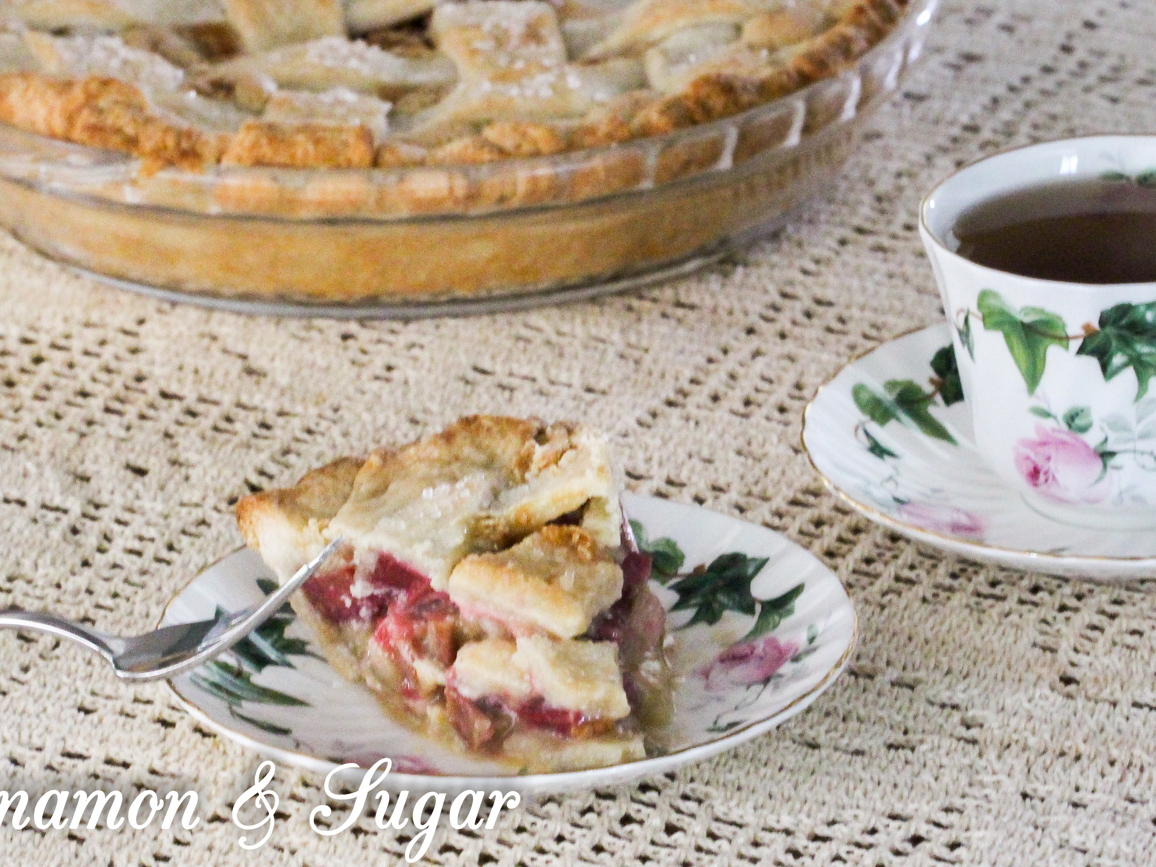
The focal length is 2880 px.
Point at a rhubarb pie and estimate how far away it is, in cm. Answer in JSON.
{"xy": [372, 1], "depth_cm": 83.8}
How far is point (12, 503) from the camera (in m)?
0.661
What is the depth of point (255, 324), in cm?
73.7
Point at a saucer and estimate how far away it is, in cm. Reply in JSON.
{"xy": [701, 651], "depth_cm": 57.9}
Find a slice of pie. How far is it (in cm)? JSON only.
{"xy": [484, 591], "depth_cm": 55.1}
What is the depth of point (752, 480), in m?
0.663
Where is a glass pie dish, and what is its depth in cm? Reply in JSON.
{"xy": [452, 202], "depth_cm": 70.0}
